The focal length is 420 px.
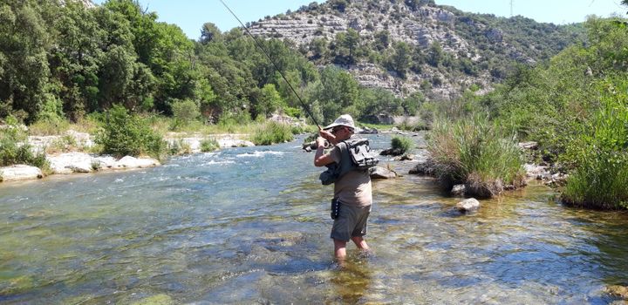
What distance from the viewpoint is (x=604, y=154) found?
815 cm

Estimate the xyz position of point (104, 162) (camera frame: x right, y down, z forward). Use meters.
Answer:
(-9.45, 0.45, 18.88)

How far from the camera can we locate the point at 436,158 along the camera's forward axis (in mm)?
13422

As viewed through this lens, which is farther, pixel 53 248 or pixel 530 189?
pixel 530 189

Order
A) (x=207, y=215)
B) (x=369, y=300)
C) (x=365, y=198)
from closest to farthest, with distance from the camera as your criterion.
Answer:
(x=369, y=300) < (x=365, y=198) < (x=207, y=215)

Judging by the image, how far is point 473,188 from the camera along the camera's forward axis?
35.3 ft

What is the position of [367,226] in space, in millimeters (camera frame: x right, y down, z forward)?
(1042, 1432, 8141)

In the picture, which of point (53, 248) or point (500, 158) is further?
point (500, 158)

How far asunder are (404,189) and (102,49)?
42.0 metres

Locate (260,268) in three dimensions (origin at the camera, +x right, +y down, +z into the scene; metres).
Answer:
(-0.75, 1.63, 5.86)

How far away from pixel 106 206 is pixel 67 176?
7353mm

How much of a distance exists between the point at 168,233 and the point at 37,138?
1823 cm

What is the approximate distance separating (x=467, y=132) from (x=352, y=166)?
268 inches

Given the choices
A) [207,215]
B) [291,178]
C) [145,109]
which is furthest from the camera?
[145,109]

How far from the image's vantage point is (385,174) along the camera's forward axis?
48.4 ft

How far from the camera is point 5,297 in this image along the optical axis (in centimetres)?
477

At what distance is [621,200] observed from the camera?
8.20 meters

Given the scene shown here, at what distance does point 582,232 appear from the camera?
23.5 feet

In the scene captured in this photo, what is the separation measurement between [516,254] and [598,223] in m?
2.58

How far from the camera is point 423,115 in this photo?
57.1 feet

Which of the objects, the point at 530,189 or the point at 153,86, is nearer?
the point at 530,189

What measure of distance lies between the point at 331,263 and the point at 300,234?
5.80 feet

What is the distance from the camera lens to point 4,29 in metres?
27.7
